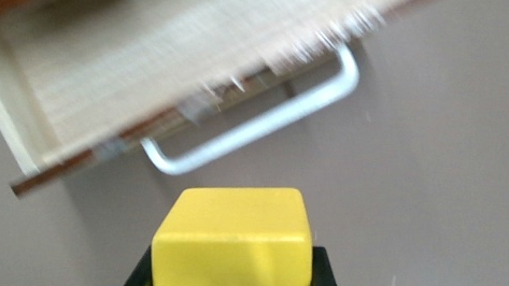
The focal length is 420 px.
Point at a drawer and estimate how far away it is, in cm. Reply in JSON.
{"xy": [198, 24], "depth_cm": 33.2}
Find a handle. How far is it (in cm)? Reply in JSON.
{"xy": [340, 86], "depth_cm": 30.7}
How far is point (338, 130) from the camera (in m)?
0.462
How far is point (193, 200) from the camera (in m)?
0.157
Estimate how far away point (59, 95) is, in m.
0.327
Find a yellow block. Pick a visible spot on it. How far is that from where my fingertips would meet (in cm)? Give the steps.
Where the fingertips would meet: at (240, 269), depth: about 16.4 cm
Yellow block: at (232, 247), depth: about 12.8 cm
Forward = object depth - fingertip depth = 12.8 - 16.4 = -3.6 cm
Right of the fingertips: about 0.0 cm
Down from the fingertips: about -2.0 cm
Distance = sqrt(forward^2 + right^2 + down^2) = sqrt((-3.6)^2 + 0.0^2 + (-2.0)^2) = 4.1 cm
